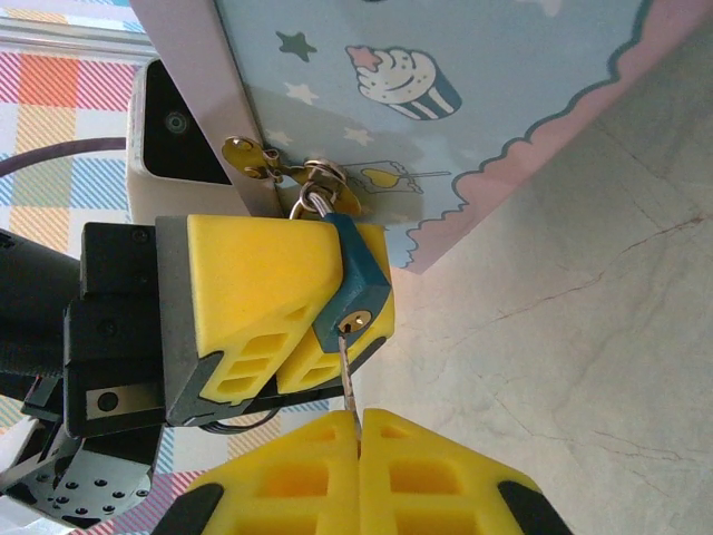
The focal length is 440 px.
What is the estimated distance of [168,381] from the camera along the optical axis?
0.122 metres

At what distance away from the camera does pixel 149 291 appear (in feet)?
0.475

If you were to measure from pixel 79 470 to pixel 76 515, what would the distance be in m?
0.039

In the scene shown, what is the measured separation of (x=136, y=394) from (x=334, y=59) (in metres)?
0.124

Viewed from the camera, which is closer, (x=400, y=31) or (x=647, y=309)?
(x=400, y=31)

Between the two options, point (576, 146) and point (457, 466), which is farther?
point (576, 146)

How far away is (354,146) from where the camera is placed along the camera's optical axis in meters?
0.095

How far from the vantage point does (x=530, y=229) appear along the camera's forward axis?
18.3 cm

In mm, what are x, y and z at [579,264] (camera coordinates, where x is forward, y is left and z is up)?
(154, -81, 2)

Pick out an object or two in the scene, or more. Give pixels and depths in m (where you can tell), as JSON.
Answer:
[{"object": "thin silver key", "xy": [350, 385]}, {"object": "pale blue cartoon tin", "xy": [468, 100], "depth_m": 0.074}, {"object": "small dark blue padlock", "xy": [354, 292], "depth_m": 0.096}]

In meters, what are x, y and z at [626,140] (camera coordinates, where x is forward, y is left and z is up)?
(0.134, -0.085, 0.040)

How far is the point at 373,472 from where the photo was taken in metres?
0.066

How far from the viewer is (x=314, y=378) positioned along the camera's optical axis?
137mm

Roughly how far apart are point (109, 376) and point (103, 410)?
1.1cm

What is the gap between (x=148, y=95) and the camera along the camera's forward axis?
0.149 m

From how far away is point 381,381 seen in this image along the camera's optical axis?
40.2 centimetres

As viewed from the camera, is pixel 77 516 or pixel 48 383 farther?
pixel 77 516

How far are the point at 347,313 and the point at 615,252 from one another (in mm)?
95
